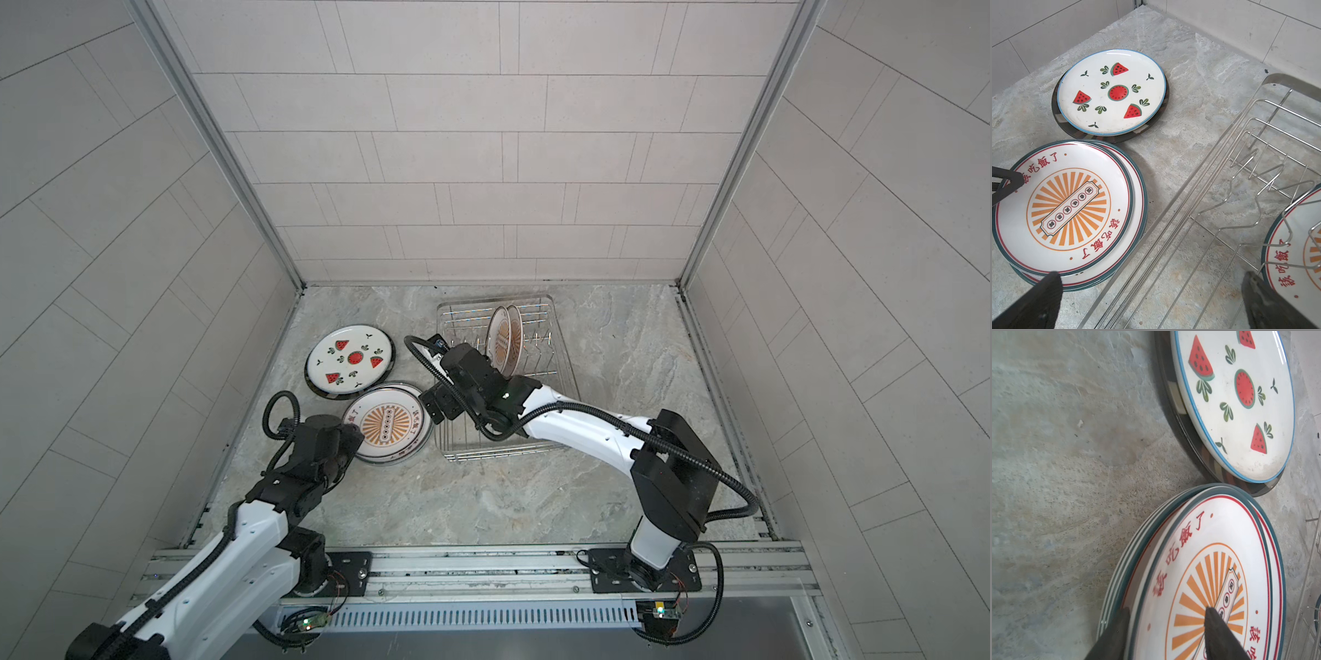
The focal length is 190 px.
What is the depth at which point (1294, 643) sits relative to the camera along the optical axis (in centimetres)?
27.6

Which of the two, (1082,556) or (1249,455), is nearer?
(1082,556)

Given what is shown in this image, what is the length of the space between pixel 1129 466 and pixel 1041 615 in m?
0.10

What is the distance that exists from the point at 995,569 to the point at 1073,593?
0.138ft

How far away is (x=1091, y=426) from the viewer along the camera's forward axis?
0.456 feet

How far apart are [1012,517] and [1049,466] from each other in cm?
3.3

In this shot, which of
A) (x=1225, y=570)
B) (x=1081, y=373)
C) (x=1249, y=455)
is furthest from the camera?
(x=1249, y=455)

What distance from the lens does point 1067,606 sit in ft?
0.39

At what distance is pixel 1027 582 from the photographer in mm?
109

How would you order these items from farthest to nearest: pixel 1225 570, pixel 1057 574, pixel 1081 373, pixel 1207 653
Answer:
pixel 1225 570 → pixel 1081 373 → pixel 1057 574 → pixel 1207 653

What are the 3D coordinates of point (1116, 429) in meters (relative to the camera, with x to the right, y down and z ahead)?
(-0.029, -0.045, 0.149)

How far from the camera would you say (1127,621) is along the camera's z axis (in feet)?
0.28

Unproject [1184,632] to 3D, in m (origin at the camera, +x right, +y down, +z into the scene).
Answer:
(0.020, 0.089, 0.128)

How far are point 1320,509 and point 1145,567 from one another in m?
0.45

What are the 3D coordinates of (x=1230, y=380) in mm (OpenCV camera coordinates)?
(77, -112, 205)

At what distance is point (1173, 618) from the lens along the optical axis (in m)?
0.12

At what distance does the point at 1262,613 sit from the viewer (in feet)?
0.59

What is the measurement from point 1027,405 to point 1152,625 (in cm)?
14.0

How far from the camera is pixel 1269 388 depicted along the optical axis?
25.2cm

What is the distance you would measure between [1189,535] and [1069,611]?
88mm

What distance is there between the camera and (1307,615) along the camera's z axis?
0.31 metres

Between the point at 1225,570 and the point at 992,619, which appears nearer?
the point at 992,619

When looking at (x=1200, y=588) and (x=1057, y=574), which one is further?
(x=1200, y=588)
